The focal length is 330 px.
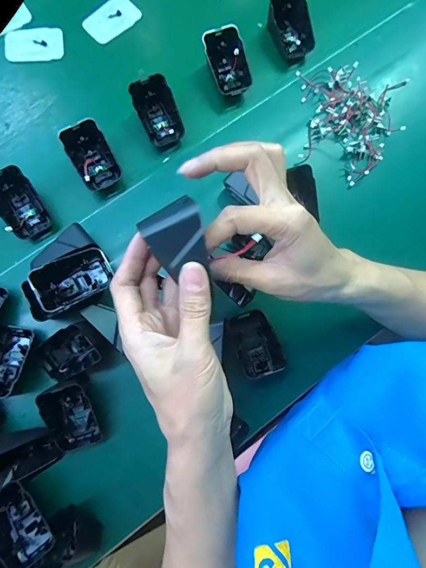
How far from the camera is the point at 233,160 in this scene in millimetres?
221

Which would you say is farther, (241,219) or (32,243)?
(32,243)

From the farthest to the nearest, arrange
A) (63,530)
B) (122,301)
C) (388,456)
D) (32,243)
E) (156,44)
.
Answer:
(156,44)
(32,243)
(63,530)
(122,301)
(388,456)

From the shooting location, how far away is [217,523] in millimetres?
221

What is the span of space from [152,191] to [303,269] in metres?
0.227

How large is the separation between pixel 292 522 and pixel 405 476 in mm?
66

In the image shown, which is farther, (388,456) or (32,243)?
(32,243)

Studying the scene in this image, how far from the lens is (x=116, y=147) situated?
0.408 meters

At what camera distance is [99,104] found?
0.417 meters

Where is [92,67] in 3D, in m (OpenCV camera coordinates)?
(-0.151, -0.272, 0.425)

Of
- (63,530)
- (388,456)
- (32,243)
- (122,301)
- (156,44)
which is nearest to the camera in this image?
(388,456)

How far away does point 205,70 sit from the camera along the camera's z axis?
0.424 meters

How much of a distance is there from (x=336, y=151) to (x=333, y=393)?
0.301 meters

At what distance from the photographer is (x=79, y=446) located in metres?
0.326

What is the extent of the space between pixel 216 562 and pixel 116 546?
176mm

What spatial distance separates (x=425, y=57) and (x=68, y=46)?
1.515ft

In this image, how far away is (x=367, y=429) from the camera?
195 mm

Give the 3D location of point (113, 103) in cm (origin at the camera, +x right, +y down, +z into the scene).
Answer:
(-12.4, -22.4, 41.8)

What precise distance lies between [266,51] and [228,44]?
7.5cm

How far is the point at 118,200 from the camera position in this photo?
1.260 ft

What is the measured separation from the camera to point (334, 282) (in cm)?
23.9

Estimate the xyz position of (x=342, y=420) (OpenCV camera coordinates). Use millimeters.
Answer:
(82, 87, 209)

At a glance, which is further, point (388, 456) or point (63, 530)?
point (63, 530)
